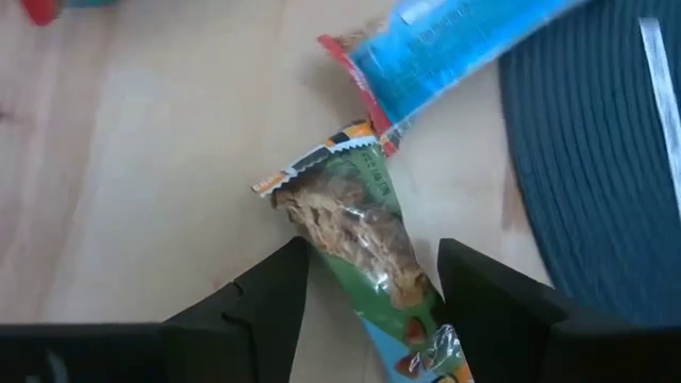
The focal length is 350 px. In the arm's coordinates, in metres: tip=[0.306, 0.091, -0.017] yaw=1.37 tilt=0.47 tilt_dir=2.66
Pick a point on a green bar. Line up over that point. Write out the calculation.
Green bar: at (362, 230)
Going straight down, the gripper lands at: (376, 252)
Gap right in the image ≈ -0.007 m
Gap up in the image ≈ 0.007 m
Image right, in the arm's axes = (cos(yaw), sin(yaw)) = (cos(1.37), sin(1.37)) = (0.199, 0.980)
Image up, in the arm's axes = (-sin(yaw), cos(yaw)) = (-0.980, 0.199)
Move = gap right × image right + gap up × image up = -0.007 × (0.199, 0.980) + 0.007 × (-0.980, 0.199) = (-0.008, -0.005) m
New position = tip + move = (0.306, 0.091) + (-0.008, -0.005) = (0.298, 0.086) m
Length of the move = √((-0.008)² + (-0.005)²) = 0.009 m
Lined up to begin with (within 0.02 m)? 0.009 < 0.02, so yes
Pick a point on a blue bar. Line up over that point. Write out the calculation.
Blue bar: at (458, 43)
Going straight down, the gripper lands at: (376, 252)
Gap right in the image ≈ 0.023 m
Gap up in the image ≈ 0.063 m
Image right, in the arm's axes = (cos(yaw), sin(yaw)) = (cos(1.37), sin(1.37)) = (0.199, 0.980)
Image up, in the arm's axes = (-sin(yaw), cos(yaw)) = (-0.980, 0.199)
Move = gap right × image right + gap up × image up = 0.023 × (0.199, 0.980) + 0.063 × (-0.980, 0.199) = (-0.057, 0.035) m
New position = tip + move = (0.306, 0.091) + (-0.057, 0.035) = (0.249, 0.126) m
Length of the move = √((-0.057)² + 0.035²) = 0.067 m
Lined up to begin with (within 0.02 m)? 0.067 ≥ 0.02, so no
